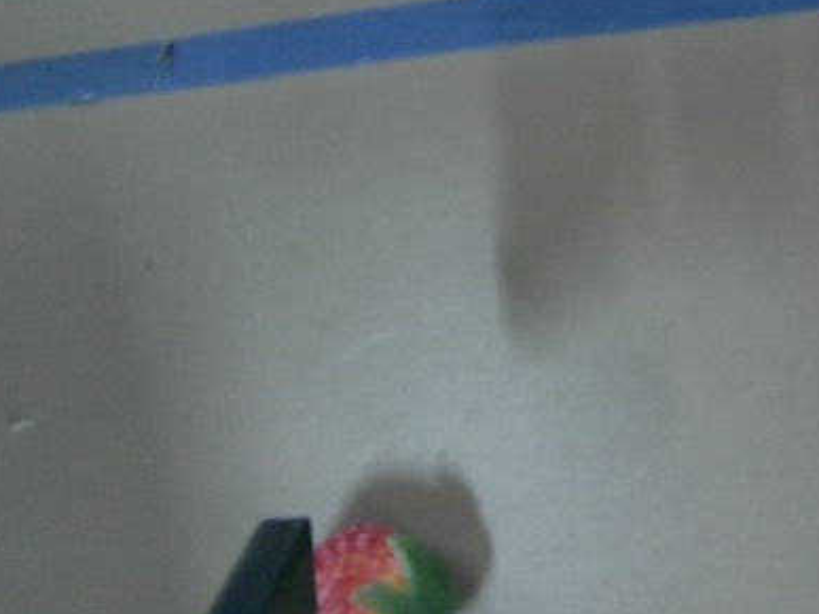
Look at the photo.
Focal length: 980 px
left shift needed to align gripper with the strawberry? Yes.
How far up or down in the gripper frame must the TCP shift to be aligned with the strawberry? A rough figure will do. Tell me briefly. Estimate: 19 millimeters down.
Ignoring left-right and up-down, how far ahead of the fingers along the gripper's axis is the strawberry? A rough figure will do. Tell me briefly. 17 millimeters from the fingertips.
